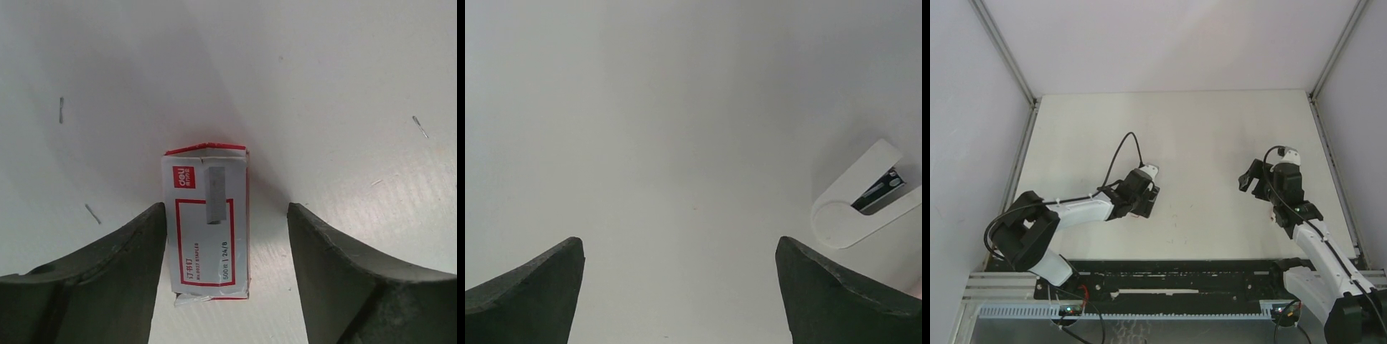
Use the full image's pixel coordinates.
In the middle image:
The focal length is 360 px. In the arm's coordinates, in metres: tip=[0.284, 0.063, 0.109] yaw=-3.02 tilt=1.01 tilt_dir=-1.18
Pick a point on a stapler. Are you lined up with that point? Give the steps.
Stapler: at (870, 198)
Going straight down, the gripper lands at: (738, 236)
Offset right in the image: about 0.079 m
Offset up in the image: about 0.023 m
Image right, in the arm's axes = (cos(yaw), sin(yaw)) = (cos(-3.02), sin(-3.02)) = (-0.993, -0.121)
Image up, in the arm's axes = (-sin(yaw), cos(yaw)) = (0.121, -0.993)
Move = offset right * image right + offset up * image up = 0.079 * (-0.993, -0.121) + 0.023 * (0.121, -0.993) = (-0.076, -0.032) m
Goal = tip + move = (0.284, 0.063) + (-0.076, -0.032) = (0.208, 0.031) m
Distance to move = sqrt((-0.076)^2 + (-0.032)^2) = 0.082 m
Lined up (within 0.02 m)? 0.082 >= 0.02, so no
